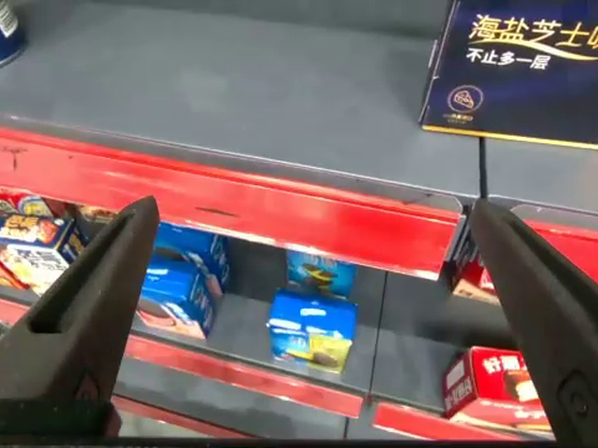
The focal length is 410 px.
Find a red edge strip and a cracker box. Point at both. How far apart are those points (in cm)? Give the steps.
Red edge strip: pixel (288, 387), depth: about 54.3 cm
Cracker box: pixel (310, 319), depth: about 45.0 cm
Offset across the image: about 11.6 cm
Depth offset = 54.3 - 45.0 = 9.3 cm
Distance = sqrt(offset across the image^2 + depth offset^2) = sqrt(11.6^2 + 9.3^2) = 14.9 cm
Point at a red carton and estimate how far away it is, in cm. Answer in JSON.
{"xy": [487, 385], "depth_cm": 42.6}
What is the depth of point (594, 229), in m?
0.187
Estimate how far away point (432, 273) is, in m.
0.217
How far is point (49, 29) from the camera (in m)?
0.302
